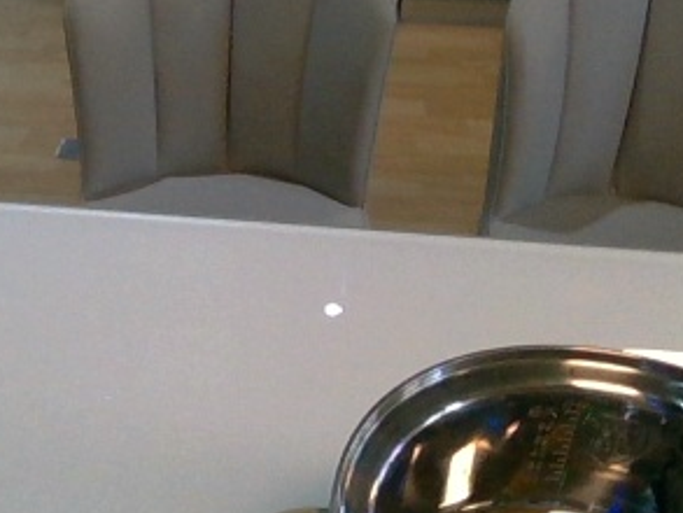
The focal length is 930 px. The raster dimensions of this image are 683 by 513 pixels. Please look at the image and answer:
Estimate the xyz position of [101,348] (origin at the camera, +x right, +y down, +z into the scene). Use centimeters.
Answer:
(-17.4, 6.7, 66.1)

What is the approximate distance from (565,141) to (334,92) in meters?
0.348

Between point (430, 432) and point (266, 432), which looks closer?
point (430, 432)

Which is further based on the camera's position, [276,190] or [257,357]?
[276,190]

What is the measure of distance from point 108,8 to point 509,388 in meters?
1.035

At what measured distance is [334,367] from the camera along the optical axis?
0.670 meters

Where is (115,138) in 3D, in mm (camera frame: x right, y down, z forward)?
(-349, -182, 1407)

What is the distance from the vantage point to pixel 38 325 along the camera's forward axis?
678 millimetres

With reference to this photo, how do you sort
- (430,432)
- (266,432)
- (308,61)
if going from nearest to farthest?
(430,432), (266,432), (308,61)

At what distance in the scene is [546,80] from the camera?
1.363 m

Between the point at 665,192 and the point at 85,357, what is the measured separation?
1.071 m

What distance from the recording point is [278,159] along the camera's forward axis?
58.89 inches

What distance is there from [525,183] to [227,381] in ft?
2.943

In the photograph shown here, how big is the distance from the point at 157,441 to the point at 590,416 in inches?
10.64

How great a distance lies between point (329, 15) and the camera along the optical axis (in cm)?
132.9

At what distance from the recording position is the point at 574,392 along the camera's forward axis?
1.484ft

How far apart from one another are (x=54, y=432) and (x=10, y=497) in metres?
0.061

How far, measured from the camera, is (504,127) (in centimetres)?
140.1

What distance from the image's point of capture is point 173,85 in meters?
1.414

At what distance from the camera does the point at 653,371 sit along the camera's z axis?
0.453m

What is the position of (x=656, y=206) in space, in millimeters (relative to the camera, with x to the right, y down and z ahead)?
(474, -77, 1519)

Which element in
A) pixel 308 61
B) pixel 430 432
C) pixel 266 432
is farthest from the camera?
pixel 308 61

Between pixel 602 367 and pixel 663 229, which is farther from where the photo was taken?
pixel 663 229
